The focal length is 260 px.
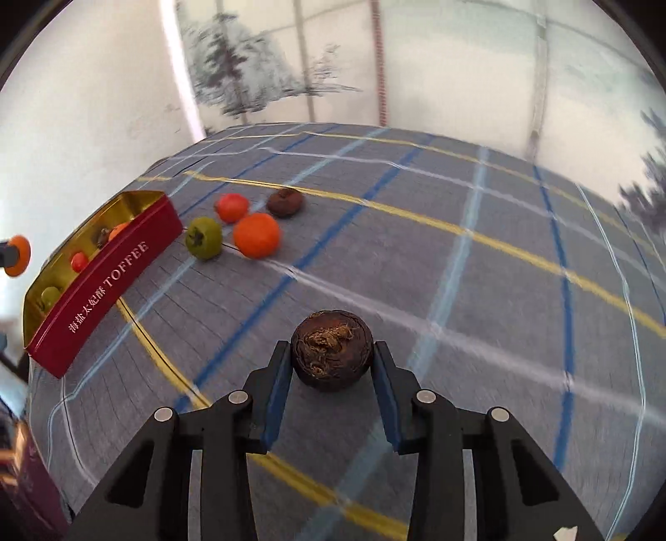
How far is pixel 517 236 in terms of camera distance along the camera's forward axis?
19.7 cm

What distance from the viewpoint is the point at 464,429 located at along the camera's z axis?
62 mm

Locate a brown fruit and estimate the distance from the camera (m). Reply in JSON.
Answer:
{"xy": [331, 352], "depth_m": 0.103}

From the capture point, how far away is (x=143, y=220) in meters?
0.20

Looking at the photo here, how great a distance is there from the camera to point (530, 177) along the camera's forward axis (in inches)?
11.29

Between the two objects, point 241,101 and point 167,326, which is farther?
point 241,101

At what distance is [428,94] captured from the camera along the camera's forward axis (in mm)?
585

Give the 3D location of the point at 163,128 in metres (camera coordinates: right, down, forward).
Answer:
(-1.190, -1.099, 1.279)

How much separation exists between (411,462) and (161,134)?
2064 mm

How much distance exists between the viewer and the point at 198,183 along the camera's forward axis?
0.35 m

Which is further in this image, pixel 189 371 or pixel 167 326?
pixel 167 326

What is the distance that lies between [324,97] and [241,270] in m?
1.07

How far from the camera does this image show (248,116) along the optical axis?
4.012 ft

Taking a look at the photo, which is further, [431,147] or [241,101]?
[241,101]

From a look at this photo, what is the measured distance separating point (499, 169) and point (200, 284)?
0.42 meters

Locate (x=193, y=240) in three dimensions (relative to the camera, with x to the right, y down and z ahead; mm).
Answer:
(-116, -36, 192)

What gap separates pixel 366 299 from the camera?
16.7cm

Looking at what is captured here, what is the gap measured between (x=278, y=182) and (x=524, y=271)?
0.950 feet
